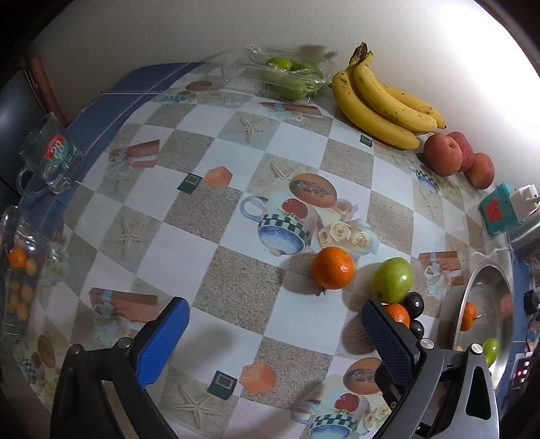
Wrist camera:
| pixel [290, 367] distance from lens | 15.4 centimeters |
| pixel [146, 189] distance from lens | 20.3 centimeters |
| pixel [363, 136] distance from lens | 26.2 centimeters |
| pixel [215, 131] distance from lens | 23.7 centimeters |
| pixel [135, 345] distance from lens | 6.1 centimeters |
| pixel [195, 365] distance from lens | 14.6 centimeters |
